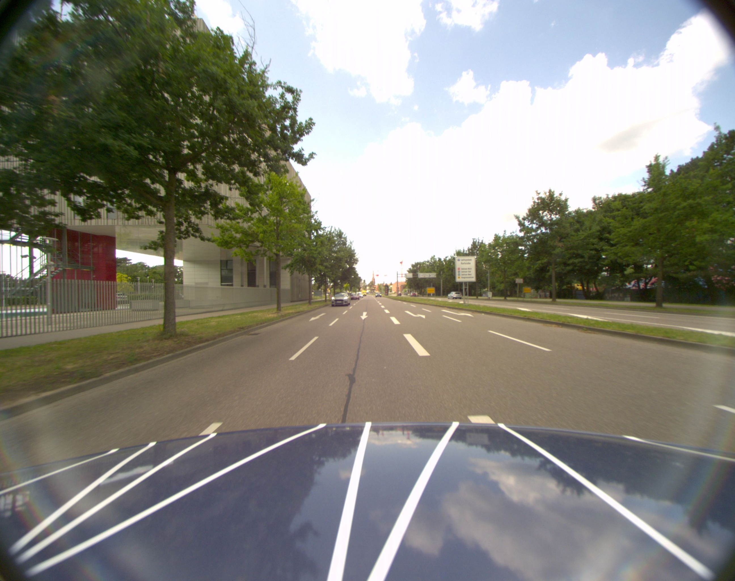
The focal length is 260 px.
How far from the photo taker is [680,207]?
14792 millimetres

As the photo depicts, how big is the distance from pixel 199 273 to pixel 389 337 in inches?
1748

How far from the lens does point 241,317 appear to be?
696 inches

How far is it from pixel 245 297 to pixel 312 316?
1293 centimetres

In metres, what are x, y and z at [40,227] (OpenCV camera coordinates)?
(-8.71, -1.76, 6.85)

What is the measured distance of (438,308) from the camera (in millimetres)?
21339

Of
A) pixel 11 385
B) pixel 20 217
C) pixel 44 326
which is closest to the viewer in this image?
pixel 11 385

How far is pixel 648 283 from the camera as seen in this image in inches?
1185

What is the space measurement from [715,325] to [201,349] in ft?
66.3

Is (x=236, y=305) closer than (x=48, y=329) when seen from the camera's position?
No

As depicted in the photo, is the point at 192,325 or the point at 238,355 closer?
the point at 238,355

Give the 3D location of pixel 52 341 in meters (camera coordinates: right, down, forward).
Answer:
(-11.36, 1.72, 9.27)

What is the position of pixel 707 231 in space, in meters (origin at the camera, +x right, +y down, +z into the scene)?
(18.49, -3.38, 14.08)

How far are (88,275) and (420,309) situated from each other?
3087 centimetres

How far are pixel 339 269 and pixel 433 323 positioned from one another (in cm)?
3295

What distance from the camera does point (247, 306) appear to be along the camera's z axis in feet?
89.6

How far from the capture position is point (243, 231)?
14.2 meters

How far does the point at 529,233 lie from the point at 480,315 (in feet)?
55.3

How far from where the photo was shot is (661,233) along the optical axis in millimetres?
16553

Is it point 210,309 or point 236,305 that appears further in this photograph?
point 236,305

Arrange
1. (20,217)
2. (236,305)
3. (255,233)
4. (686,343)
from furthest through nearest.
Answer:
(236,305), (255,233), (20,217), (686,343)

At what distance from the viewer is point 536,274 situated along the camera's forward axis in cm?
4176

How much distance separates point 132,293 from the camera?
1417 centimetres
